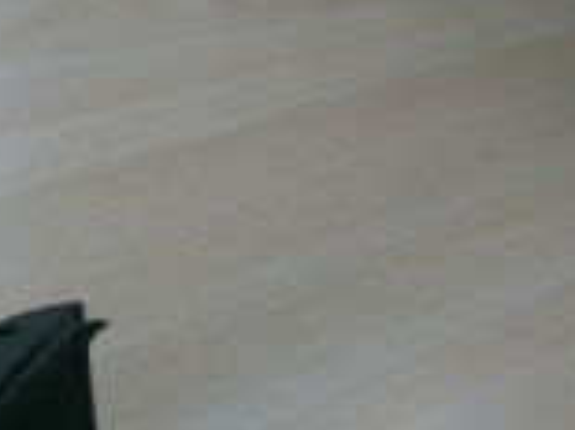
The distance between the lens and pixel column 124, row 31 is twenty-three centimetres.
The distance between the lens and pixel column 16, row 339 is eight centimetres.
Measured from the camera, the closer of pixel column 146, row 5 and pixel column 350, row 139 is pixel column 350, row 139.
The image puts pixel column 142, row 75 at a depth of twenty-two centimetres.
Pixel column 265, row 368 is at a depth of fifteen centimetres.
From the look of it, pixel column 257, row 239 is eighteen centimetres from the camera.
